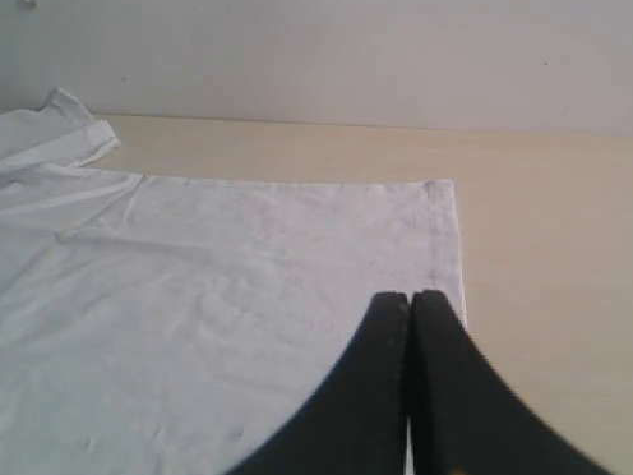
Which side of the fingers is the hem near (453,252) on, and how far over?
A: left: 4 centimetres
B: right: 4 centimetres
Answer: B: right: 4 centimetres
How far ahead of the fingertips, in the direction they point, is the hem near (453,252)?
A: 15 centimetres
B: 33 centimetres
Answer: B: 33 centimetres
